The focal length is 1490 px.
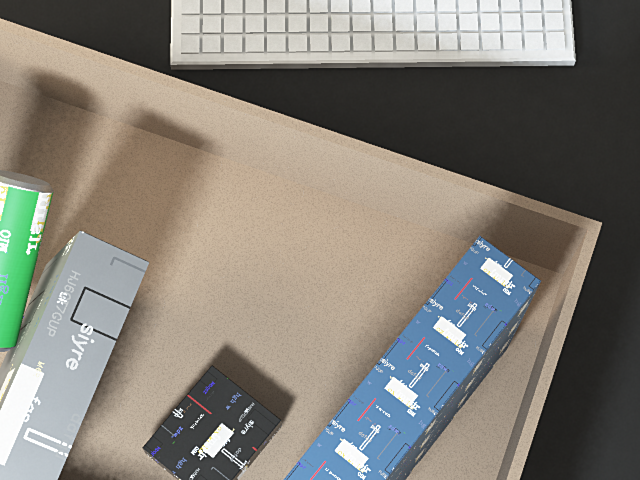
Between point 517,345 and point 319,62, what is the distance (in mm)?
304

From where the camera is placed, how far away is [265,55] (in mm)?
1311

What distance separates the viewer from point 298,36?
131.4 cm

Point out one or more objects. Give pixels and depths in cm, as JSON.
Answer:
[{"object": "box", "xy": [213, 431], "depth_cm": 118.7}]

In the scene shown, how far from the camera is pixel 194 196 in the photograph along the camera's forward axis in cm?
128.0

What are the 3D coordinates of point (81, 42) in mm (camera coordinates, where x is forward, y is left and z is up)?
(1329, 213, 177)

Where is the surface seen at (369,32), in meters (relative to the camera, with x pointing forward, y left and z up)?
(1.319, -0.044, 0.184)

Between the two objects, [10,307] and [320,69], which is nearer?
[10,307]

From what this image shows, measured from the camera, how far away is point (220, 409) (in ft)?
3.91

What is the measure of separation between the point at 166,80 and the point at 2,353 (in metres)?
0.27

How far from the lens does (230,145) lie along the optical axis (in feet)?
4.13

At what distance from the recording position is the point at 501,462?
3.963 ft

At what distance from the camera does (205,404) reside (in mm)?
1194

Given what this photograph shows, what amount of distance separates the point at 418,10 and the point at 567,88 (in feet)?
0.49

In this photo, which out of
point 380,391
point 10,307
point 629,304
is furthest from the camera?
point 629,304

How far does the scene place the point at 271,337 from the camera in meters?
1.24

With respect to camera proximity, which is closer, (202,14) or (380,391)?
(380,391)

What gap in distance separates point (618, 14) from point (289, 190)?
0.34 meters
